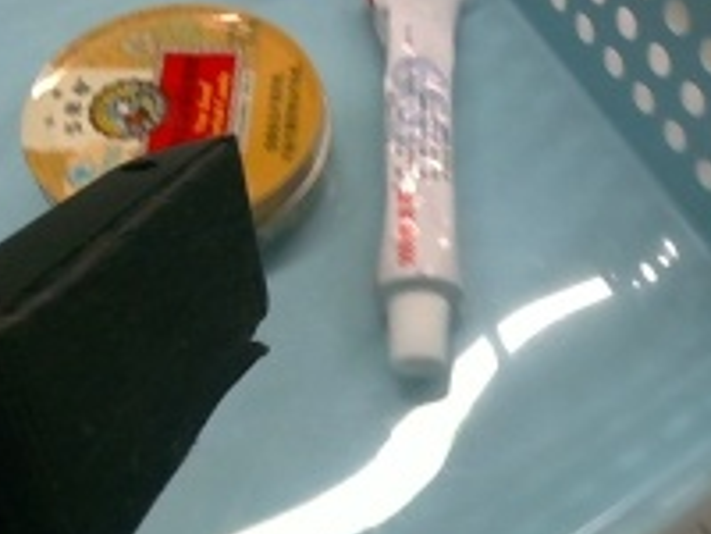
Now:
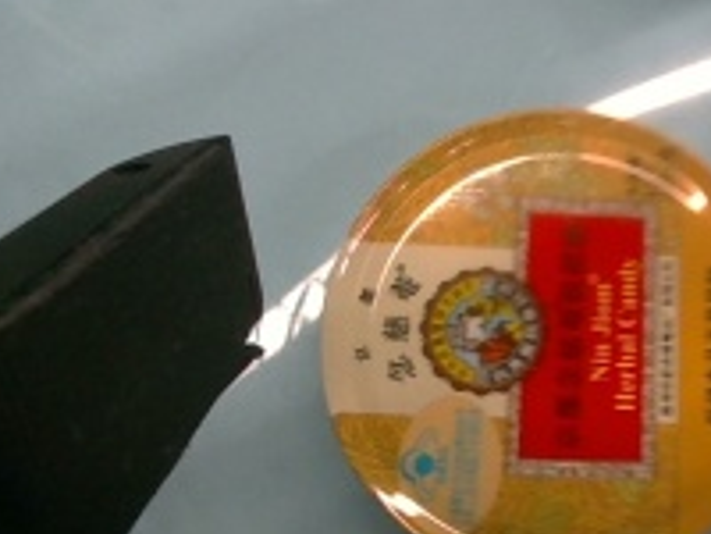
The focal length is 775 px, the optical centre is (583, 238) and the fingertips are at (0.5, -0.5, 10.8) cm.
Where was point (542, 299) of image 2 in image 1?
[168, 94]
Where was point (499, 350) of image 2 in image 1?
[138, 118]
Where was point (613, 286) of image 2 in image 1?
[213, 86]
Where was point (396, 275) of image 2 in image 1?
[76, 83]
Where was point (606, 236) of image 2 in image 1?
[211, 63]
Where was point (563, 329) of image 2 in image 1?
[180, 107]
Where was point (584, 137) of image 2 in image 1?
[202, 16]
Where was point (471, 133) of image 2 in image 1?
[132, 15]
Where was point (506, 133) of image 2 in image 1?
[154, 15]
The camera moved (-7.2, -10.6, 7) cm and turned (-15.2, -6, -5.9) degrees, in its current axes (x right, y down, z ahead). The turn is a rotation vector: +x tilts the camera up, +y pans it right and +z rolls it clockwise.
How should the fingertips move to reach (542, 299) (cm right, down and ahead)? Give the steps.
In image 1: (168, 94)
Lens distortion: small
Without the rotation = (168, 94) rotated by (15.2, 6, 5.9) degrees = (262, -163)
Disparity in y = -163 − 299 = -462 px
Pixels from centre = -163 − 238 = -401 px
Depth = (focal length × move down − pixels from centre × move ahead) ÷ disparity = (775 × (-10.6) − (-401) × 7) ÷ (-462) = (-8215 − (-2807)) ÷ (-462) = -5408 ÷ (-462) = 11.7 cm
Right of the camera = (x − centre x) × depth ÷ focal length = (542 − 583) × 11.7 ÷ 775 = -0.6 cm
Down from the camera = (y − centre y) × depth ÷ focal length = (299 − 238) × 11.7 ÷ 775 = 0.9 cm
From the fingertips = (right, down, depth) − fingertips = (-0.6, 0.9, 11.7) − (0.5, -0.5, 10.8) = (-1.1, 1.4, 0.9) cm
Between the fingers? maybe
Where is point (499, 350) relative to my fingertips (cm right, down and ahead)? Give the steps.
In image 1: (138, 118)
Lens distortion: small
Without the rotation = (138, 118) rotated by (15.2, 6, 5.9) degrees = (233, -138)
Disparity in y = -138 − 350 = -488 px
Pixels from centre = -138 − 238 = -376 px
Depth = (focal length × move down − pixels from centre × move ahead) ÷ disparity = (775 × (-10.6) − (-376) × 7) ÷ (-488) = (-8215 − (-2632)) ÷ (-488) = -5583 ÷ (-488) = 11.4 cm
Right of the camera = (x − centre x) × depth ÷ focal length = (499 − 583) × 11.4 ÷ 775 = -1.2 cm
Down from the camera = (y − centre y) × depth ÷ focal length = (350 − 238) × 11.4 ÷ 775 = 1.6 cm
From the fingertips = (right, down, depth) − fingertips = (-1.2, 1.6, 11.4) − (0.5, -0.5, 10.8) = (-1.7, 2.1, 0.6) cm
Between the fingers? no
